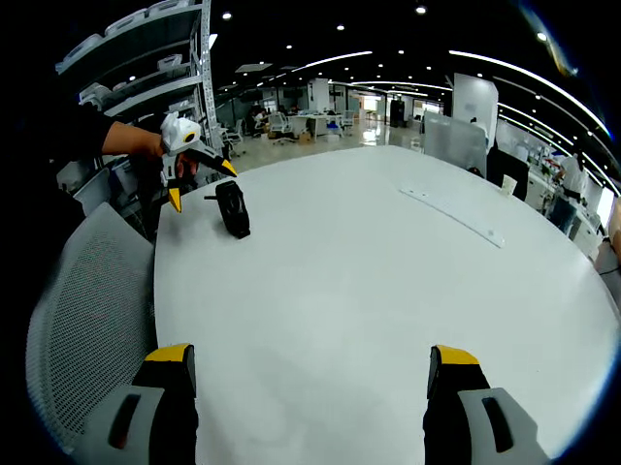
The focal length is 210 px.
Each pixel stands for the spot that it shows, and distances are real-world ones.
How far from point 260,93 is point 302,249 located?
20.996 feet

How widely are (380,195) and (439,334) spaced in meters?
0.324

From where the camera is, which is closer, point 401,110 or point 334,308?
point 334,308

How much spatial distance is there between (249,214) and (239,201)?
0.051m

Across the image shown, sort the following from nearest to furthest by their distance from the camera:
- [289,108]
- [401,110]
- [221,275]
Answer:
[221,275], [401,110], [289,108]

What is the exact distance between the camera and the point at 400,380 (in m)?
0.155

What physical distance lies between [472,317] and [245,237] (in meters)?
0.364

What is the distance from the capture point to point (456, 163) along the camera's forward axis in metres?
0.866

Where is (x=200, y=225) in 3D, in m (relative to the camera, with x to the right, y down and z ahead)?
(-0.238, -0.043, 0.382)

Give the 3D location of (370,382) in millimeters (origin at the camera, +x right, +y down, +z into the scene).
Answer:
(53, 129, 158)

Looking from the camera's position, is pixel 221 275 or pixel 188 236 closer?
pixel 221 275

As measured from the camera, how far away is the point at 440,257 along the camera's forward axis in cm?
27.3

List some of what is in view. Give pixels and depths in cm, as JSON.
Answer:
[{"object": "tape measure", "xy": [231, 209], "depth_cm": 34.0}]

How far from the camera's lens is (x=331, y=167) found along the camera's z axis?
0.581 metres

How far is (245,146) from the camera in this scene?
4.077 m

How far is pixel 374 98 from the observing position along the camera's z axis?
4.600 meters

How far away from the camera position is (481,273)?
23.9cm

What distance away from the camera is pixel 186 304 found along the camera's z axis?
235mm
